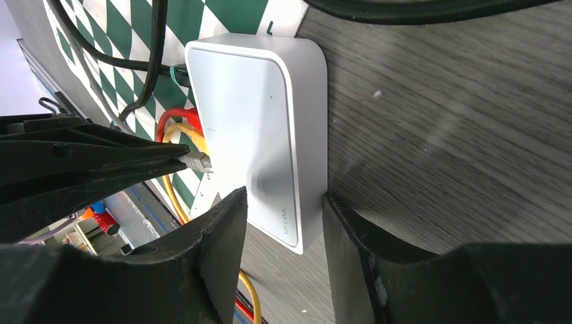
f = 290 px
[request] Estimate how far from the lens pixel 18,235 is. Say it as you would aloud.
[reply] fifteen centimetres
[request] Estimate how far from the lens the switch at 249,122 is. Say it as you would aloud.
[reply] thirteen centimetres
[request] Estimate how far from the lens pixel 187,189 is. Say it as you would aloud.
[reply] thirty centimetres
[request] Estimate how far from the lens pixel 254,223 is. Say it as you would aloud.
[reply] seventeen centimetres
